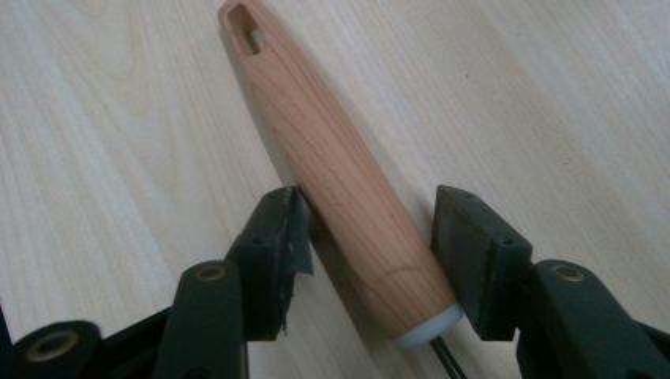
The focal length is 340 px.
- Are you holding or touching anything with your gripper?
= A handle is between my fingers, but I can't tell if it's gripped.
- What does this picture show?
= A wood-grained utensil handle lies on a pale wood-look surface between my two black gripper fingers.
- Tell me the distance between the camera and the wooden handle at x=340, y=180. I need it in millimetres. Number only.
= 83
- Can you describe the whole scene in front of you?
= I see a pale, wood-grained surface with a brown wood-look handle lying diagonally across it. The handle has a hole at its far end and a pale collar at its near end, where thin dark rods or wires come out. My two black gripper fingers are on either side of it, and the left one has a worn, torn-looking edge.
